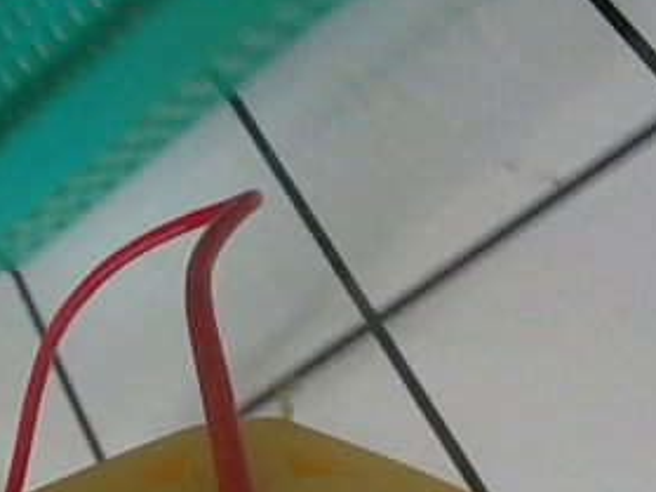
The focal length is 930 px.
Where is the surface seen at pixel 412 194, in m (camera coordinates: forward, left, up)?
(0.265, -0.023, 0.015)

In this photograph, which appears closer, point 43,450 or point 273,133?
point 273,133

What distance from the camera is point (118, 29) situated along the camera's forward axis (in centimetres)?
30.2

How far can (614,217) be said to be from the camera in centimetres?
24.6

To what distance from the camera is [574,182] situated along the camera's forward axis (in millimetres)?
250

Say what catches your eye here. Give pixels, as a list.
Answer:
- red cable (203, 314)

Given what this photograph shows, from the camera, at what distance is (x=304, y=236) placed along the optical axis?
27.6cm

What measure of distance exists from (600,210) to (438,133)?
47mm

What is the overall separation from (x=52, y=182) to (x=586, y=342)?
0.140m

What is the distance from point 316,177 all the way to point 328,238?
1.8 centimetres

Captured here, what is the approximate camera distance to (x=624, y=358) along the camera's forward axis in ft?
0.799

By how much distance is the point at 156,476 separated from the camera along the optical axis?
81 millimetres

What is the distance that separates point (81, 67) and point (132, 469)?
0.249 m

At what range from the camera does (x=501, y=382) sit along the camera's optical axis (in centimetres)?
25.4

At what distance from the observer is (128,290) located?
0.975 ft

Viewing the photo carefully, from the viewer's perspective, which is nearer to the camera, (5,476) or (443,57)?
(443,57)

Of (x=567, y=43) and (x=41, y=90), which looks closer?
(x=567, y=43)

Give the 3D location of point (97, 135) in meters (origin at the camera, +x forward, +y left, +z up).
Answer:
(0.181, 0.046, 0.022)
